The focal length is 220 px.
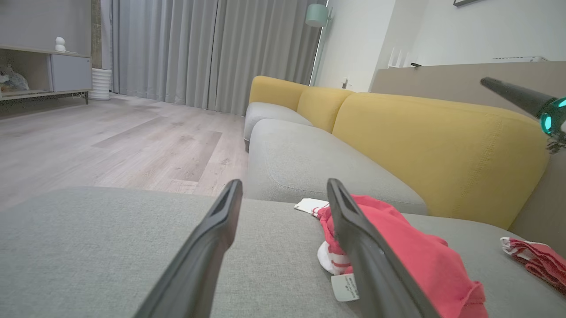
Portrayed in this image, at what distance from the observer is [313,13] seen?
2669 millimetres

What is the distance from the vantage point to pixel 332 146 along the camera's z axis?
3.425 feet

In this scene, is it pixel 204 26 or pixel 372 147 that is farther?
pixel 204 26

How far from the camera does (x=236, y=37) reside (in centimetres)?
308.8

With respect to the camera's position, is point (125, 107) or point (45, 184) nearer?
point (45, 184)

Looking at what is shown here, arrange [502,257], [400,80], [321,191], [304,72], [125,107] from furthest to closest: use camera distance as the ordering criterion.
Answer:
[304,72]
[125,107]
[400,80]
[321,191]
[502,257]

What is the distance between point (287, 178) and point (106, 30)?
3666 mm

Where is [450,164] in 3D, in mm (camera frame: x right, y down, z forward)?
(552, -14, 699)

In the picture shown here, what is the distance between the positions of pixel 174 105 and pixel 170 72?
19.02 inches

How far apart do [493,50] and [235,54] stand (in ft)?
9.735

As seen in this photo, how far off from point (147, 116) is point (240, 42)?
5.841ft

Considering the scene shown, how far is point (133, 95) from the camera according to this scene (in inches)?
122.92

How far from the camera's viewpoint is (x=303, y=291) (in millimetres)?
230

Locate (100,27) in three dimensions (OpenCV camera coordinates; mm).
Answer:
(-2071, -1610, 2322)

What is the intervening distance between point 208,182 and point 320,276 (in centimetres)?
105.2

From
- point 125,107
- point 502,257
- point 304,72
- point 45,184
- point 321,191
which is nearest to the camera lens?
point 502,257

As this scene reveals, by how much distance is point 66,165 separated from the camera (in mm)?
1044

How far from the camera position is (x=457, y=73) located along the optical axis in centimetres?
105.7

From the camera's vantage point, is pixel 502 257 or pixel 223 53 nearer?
pixel 502 257

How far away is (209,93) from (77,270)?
3474mm

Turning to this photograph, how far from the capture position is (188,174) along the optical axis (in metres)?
1.241

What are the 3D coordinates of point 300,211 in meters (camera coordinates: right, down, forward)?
(0.031, 0.078, 0.395)

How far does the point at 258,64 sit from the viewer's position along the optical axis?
10.720 feet
